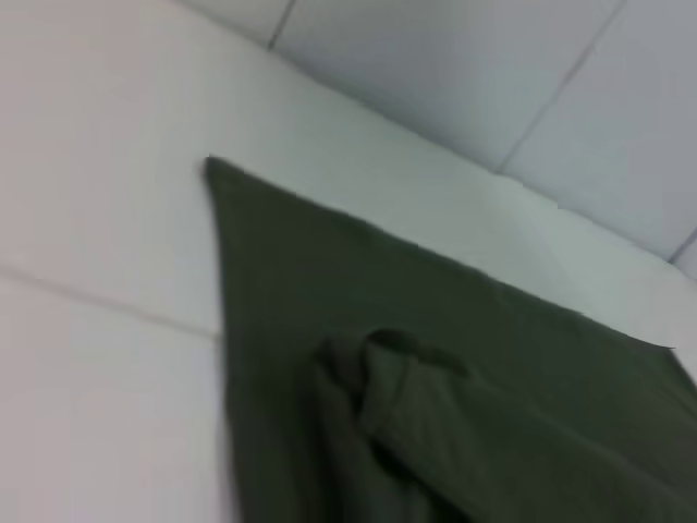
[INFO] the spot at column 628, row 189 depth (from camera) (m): 1.054
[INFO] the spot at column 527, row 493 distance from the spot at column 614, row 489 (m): 0.080
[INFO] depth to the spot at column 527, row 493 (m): 0.366
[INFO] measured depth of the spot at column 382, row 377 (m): 0.367
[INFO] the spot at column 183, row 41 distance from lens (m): 0.683
